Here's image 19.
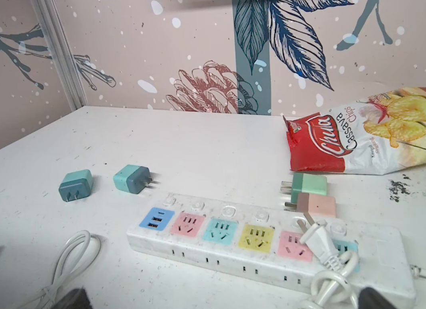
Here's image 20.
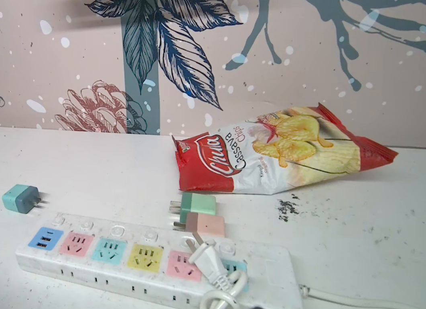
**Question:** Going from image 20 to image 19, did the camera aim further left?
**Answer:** yes

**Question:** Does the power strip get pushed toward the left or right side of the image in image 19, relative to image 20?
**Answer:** right

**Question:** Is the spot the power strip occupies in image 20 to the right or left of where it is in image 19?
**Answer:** left

